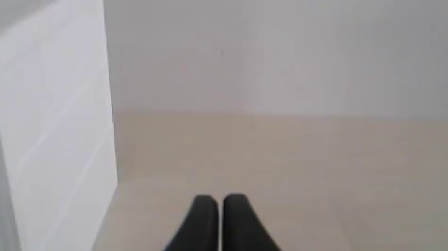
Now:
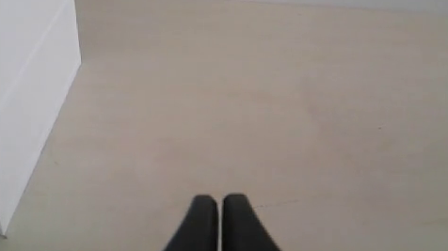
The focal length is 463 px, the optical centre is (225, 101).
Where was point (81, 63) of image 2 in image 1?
[117, 184]
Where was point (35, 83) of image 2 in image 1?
[77, 212]
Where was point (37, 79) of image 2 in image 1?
[79, 208]
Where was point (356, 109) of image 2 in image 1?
[384, 224]
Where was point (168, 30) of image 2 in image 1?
[198, 147]
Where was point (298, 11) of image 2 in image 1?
[321, 123]
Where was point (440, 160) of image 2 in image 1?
out of view
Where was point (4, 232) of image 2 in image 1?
out of view
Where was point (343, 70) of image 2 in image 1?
[368, 182]
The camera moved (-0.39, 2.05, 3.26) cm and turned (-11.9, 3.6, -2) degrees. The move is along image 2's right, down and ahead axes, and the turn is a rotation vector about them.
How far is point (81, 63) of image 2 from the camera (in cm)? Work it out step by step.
In image 1: (117, 184)
Lens distortion: small
Corrected for the turn = (117, 184) rotated by (11.9, -3.6, 2) degrees = (86, 83)
Disparity in y = 83 - 63 = 20 px
Pixels from centre = 83 - 101 = -18 px
Depth = (focal length · move down - pixels from centre · move ahead) / disparity = (463 · 2.05 - (-18) · 3.26) / 20 = (949.15 - (-58.68)) / 20 = 1007.83 / 20 = 50.4 cm
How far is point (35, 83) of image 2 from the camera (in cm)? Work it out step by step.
In image 1: (77, 212)
Lens distortion: small
Corrected for the turn = (77, 212) rotated by (11.9, -3.6, 2) degrees = (46, 109)
Disparity in y = 109 - 83 = 26 px
Pixels from centre = 109 - 101 = 8 px
Depth = (focal length · move down - pixels from centre · move ahead) / disparity = (463 · 2.05 - 8 · 3.26) / 26 = (949.15 - 26.08) / 26 = 923.07 / 26 = 35.5 cm
